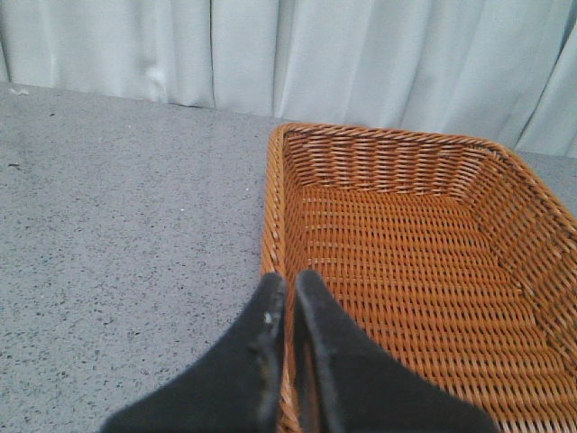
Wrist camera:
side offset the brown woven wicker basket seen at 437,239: right by 13.7cm
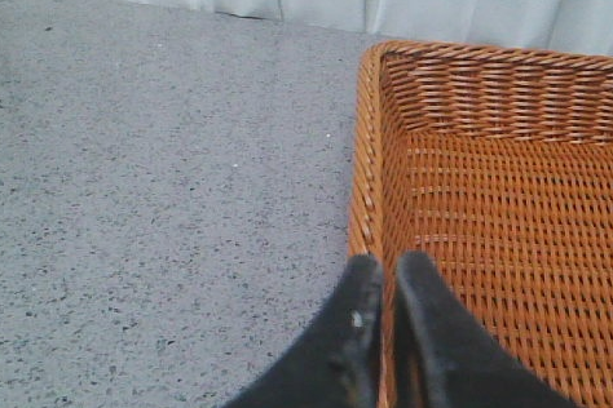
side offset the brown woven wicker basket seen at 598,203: right by 13.7cm
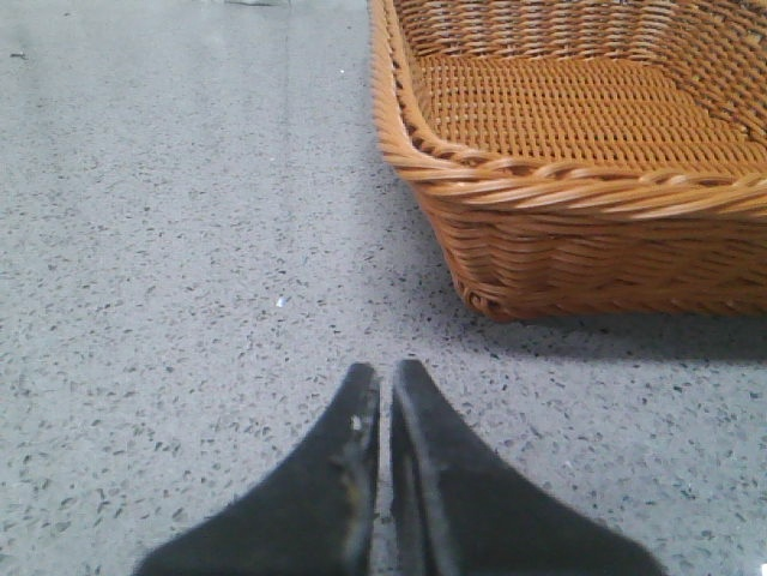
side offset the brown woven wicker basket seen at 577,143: right by 10.5cm
